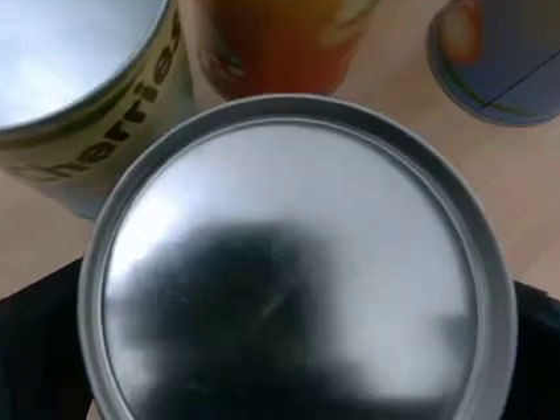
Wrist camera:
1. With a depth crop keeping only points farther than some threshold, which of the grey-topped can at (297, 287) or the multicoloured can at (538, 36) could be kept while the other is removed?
the multicoloured can
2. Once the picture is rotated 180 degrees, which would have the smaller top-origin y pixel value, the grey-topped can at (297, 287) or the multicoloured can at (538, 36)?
the grey-topped can
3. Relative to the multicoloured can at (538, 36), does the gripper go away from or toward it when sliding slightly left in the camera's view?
away from
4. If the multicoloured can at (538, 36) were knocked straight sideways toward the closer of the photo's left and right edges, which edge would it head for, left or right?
right
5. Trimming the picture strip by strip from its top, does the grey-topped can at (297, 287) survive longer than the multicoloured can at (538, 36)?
yes
